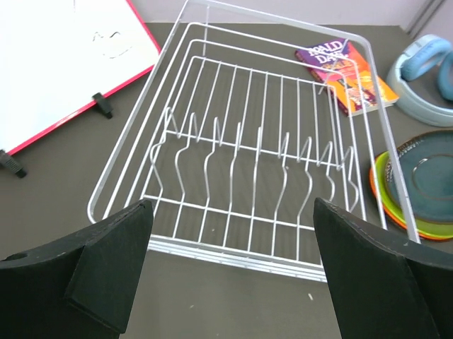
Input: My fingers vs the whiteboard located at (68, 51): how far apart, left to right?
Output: Left by 23.4 cm
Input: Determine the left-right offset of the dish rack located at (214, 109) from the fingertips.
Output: Left by 3.0 cm
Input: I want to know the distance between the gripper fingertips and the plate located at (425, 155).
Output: 41.2 cm
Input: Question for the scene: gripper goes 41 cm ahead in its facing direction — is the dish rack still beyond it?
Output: No
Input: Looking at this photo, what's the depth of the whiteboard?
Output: 38.8 cm
